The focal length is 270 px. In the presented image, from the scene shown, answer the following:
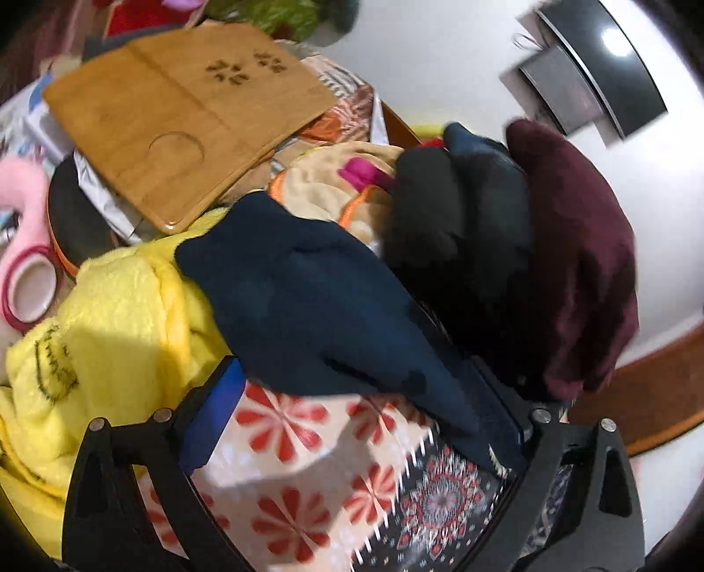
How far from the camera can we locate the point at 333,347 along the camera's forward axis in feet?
0.377

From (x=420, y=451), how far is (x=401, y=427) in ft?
0.103

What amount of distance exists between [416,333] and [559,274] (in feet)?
0.294

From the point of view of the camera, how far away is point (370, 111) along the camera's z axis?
2.171 ft

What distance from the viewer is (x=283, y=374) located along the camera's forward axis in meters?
0.108

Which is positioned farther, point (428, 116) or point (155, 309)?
point (428, 116)

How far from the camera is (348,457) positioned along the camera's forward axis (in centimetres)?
10.7

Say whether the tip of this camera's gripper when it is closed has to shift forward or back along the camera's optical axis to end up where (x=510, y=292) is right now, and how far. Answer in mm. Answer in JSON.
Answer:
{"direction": "forward", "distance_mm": 28}

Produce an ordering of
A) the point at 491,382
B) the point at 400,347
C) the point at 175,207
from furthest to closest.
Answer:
1. the point at 175,207
2. the point at 400,347
3. the point at 491,382

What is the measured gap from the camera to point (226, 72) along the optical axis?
0.932ft

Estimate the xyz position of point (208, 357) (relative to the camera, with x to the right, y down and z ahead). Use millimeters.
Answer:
(-65, 33, 105)

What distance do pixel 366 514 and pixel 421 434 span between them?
62 millimetres

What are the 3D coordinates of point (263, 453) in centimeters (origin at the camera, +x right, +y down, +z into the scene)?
(-3.6, 6.8, 8.8)

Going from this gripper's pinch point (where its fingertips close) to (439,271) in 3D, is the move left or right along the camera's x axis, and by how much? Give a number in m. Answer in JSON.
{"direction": "right", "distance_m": 0.065}

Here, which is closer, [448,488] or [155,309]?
[155,309]

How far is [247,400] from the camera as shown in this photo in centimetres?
9.8

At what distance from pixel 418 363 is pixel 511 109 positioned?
1365 millimetres

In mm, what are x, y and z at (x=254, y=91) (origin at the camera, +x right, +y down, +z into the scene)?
(-150, -291, 314)

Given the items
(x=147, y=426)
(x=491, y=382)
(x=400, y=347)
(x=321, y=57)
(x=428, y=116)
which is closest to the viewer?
(x=147, y=426)

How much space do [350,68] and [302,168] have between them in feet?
4.165

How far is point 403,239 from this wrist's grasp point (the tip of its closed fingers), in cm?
11.1

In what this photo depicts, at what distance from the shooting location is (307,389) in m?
0.110

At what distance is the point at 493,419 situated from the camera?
8.3 cm

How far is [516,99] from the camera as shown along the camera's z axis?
0.868m

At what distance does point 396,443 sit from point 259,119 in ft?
1.272

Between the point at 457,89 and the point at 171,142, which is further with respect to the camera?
the point at 457,89

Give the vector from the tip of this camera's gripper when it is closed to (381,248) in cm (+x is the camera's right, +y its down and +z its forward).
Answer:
(2.3, -6.4, 9.1)
